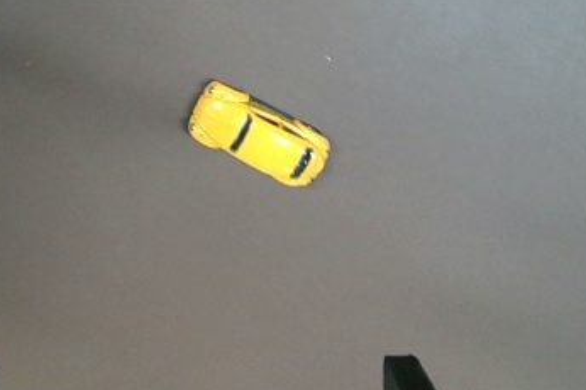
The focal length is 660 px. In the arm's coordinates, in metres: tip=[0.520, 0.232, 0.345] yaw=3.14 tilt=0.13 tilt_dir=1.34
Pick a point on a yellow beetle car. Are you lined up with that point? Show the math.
Yellow beetle car: pixel (229, 121)
Where the gripper would land: (228, 110)
Gap right in the image: about 0.001 m
Gap up in the image: about -0.007 m
Image right, in the arm's axes = (cos(yaw), sin(yaw)) = (cos(3.14), sin(3.14)) = (-1.000, 0.002)
Image up, in the arm's axes = (-sin(yaw), cos(yaw)) = (-0.002, -1.000)
Move = gap right * image right + gap up * image up = 0.001 * (-1.000, 0.002) + (-0.007) * (-0.002, -1.000) = (-0.001, 0.007) m
Goal = tip + move = (0.520, 0.232) + (-0.001, 0.007) = (0.519, 0.239) m
Length of the move = sqrt((-0.001)^2 + 0.007^2) = 0.007 m
Lined up (within 0.02 m)? 0.007 < 0.02, so yes
